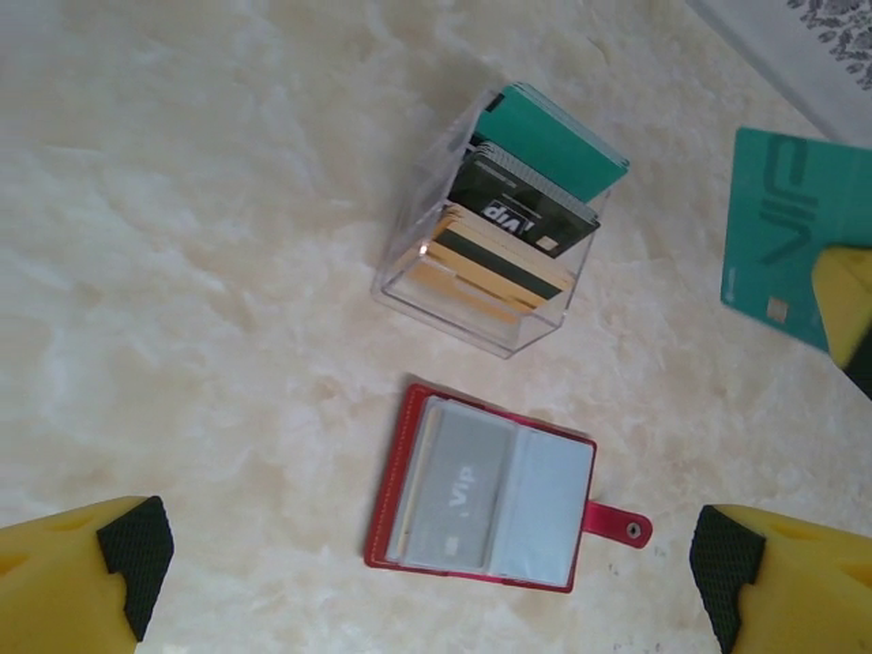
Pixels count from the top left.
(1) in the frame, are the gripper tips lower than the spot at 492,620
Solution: no
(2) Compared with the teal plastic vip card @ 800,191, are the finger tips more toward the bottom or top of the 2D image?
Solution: bottom
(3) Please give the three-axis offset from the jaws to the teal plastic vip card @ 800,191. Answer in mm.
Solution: 132 millimetres right, 34 millimetres up, 124 millimetres forward
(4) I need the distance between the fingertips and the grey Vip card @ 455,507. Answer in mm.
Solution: about 235 millimetres
